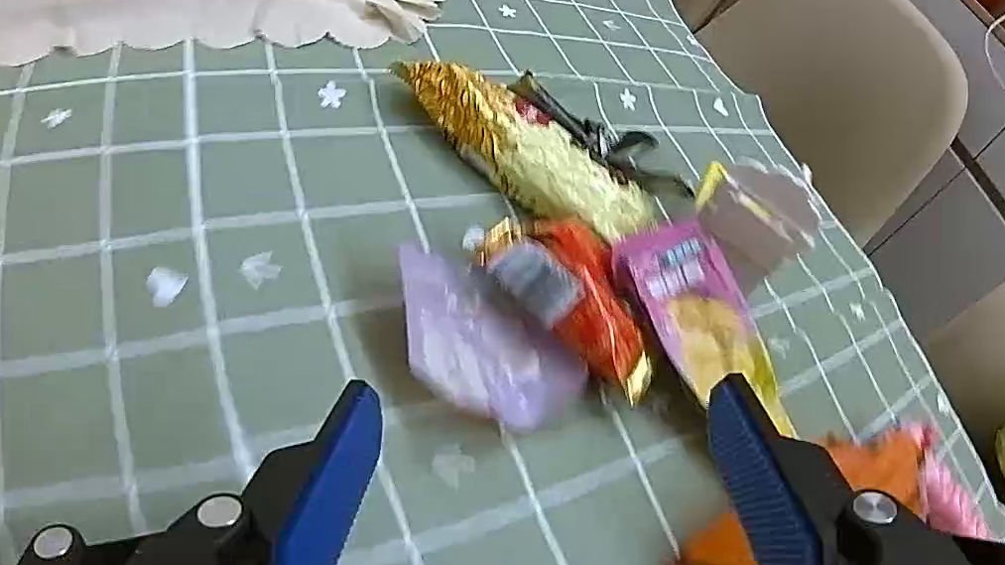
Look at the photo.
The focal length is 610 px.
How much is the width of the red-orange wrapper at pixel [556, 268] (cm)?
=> approx. 3.7 cm
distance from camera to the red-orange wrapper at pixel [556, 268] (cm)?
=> approx. 23.5 cm
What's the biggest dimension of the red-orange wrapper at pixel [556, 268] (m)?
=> approx. 0.077 m
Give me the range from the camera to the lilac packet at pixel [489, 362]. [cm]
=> approx. 23.2 cm
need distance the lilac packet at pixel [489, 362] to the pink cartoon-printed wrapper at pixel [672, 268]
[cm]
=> approx. 9.1 cm
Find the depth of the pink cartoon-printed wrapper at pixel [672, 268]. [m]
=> approx. 0.264 m
